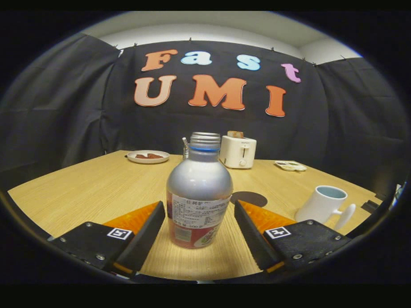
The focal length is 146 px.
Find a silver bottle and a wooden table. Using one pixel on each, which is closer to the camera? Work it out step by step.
Silver bottle: at (199, 191), depth ≈ 13.0 cm
Wooden table: at (94, 187), depth ≈ 30.7 cm
Depths: 13.0 < 30.7
Answer: silver bottle
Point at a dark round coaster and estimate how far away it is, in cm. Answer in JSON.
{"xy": [250, 198], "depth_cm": 33.7}
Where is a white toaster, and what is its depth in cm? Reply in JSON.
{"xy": [237, 151], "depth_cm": 58.8}
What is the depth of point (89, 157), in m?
0.910
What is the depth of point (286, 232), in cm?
6.9
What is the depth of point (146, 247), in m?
0.086
